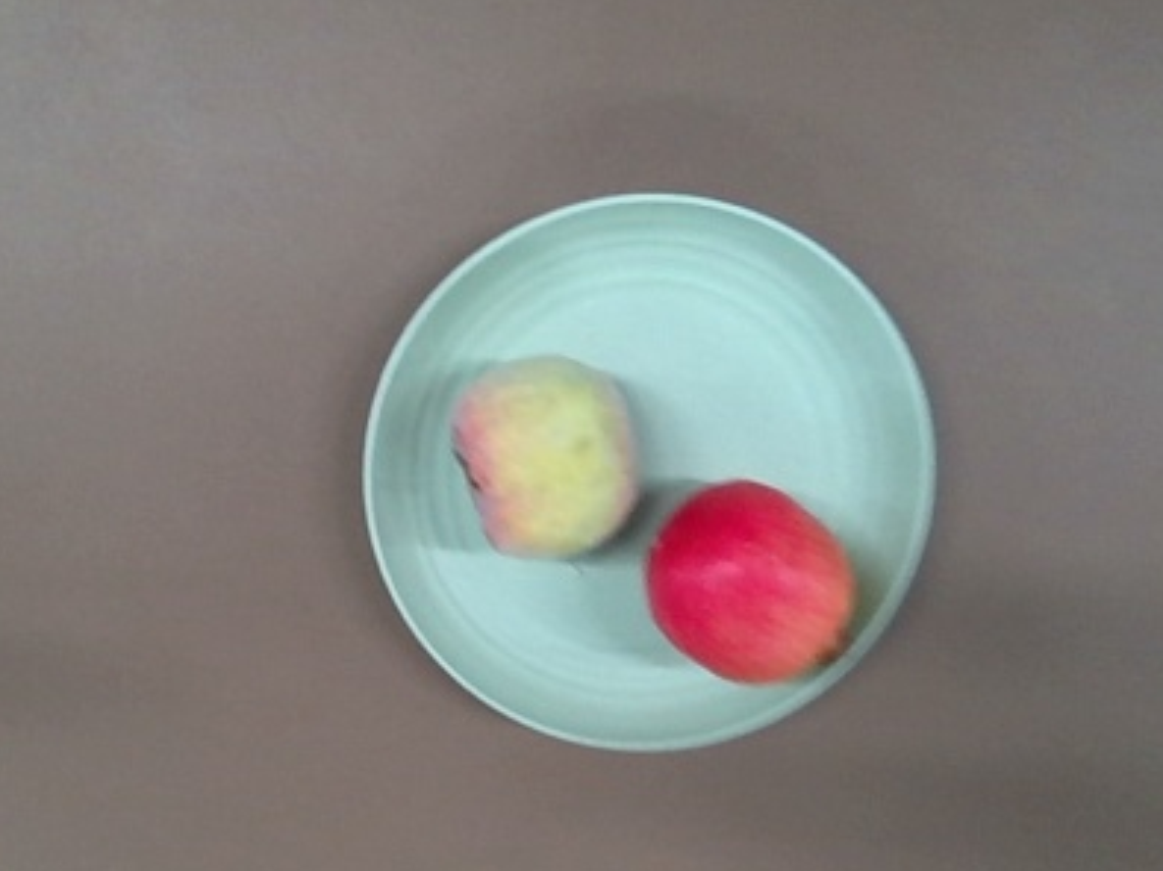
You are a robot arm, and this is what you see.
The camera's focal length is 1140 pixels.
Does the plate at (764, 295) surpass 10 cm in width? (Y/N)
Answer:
Y
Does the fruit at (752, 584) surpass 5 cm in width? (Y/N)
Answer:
Y
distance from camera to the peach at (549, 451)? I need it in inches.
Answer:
15.7 in
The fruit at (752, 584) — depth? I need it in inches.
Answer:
16.1 in
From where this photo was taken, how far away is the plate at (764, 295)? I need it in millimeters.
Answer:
453 mm
